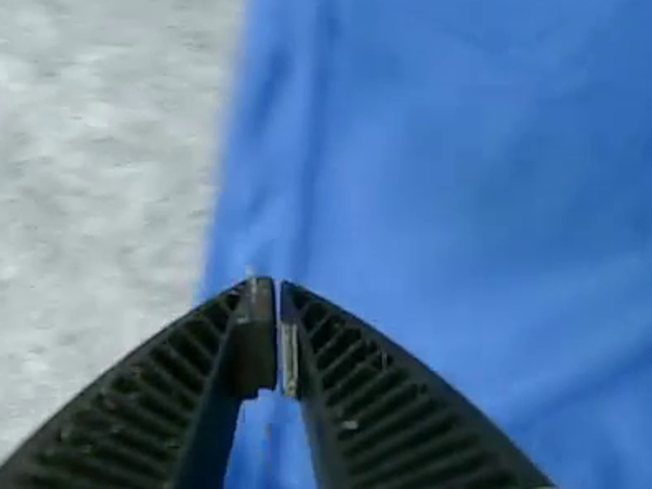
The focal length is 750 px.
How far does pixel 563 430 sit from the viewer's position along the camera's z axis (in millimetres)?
186

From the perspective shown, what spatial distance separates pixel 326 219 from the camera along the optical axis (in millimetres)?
181

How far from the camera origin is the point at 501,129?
173 millimetres

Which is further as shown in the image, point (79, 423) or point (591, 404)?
point (591, 404)

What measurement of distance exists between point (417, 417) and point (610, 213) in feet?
0.33

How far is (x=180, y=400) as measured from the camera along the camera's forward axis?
0.332 ft

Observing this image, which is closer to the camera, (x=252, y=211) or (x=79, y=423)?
(x=79, y=423)

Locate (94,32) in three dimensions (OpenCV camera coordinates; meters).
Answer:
(-0.055, -0.051, 0.175)

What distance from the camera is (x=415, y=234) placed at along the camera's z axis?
180 millimetres

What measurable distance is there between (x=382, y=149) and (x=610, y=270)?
6.0cm

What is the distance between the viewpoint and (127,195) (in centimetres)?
18.3

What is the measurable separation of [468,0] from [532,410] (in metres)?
0.10

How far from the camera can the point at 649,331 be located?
0.588 ft

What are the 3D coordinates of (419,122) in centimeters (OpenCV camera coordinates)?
(2.2, -2.8, 17.4)

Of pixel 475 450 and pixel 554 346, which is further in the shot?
pixel 554 346

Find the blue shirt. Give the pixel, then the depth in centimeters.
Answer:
(539, 204), 17.6 centimeters

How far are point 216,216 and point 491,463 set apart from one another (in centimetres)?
10.9

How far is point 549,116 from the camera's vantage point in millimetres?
171
